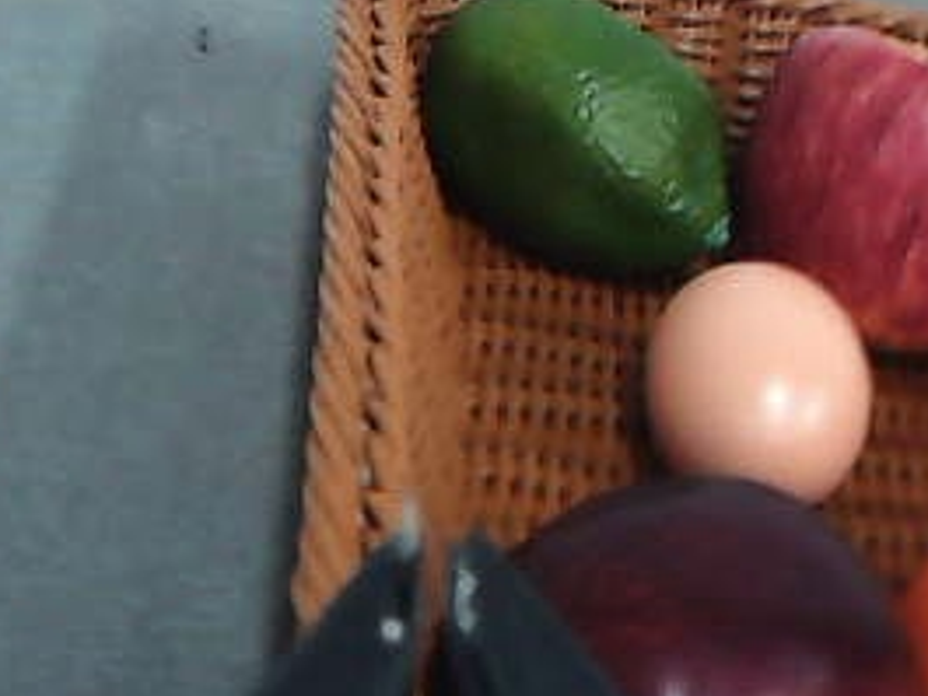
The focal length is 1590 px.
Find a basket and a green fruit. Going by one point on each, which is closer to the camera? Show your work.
Basket: pixel (372, 382), depth: about 24.0 cm
Green fruit: pixel (576, 131), depth: about 35.4 cm
Depths: 24.0 < 35.4
Closer to the camera: basket
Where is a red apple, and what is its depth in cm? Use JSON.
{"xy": [901, 180], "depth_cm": 34.1}
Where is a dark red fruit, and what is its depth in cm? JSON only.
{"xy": [737, 659], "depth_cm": 20.4}
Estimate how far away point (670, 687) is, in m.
0.200
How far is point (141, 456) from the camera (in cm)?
31.1
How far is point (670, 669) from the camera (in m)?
0.201
